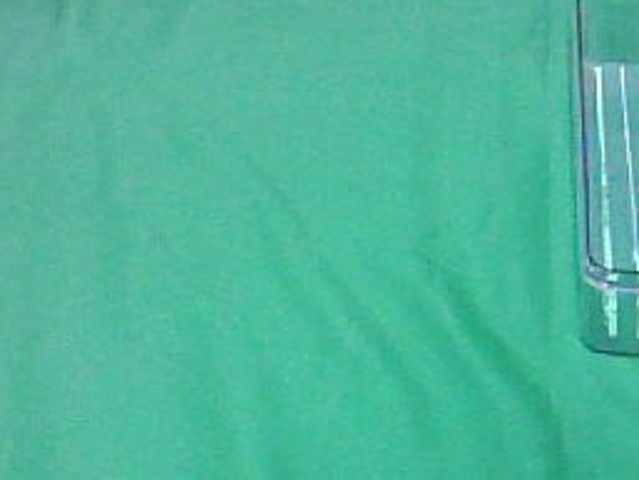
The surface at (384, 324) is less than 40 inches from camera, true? yes
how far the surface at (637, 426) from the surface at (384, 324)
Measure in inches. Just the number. 4.0
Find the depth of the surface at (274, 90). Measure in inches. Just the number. 22.1
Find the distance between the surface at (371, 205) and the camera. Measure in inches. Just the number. 20.1
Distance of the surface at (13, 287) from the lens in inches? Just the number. 19.1
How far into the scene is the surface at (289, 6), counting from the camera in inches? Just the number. 23.9
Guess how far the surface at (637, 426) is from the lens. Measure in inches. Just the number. 16.9
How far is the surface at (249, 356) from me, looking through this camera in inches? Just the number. 18.0
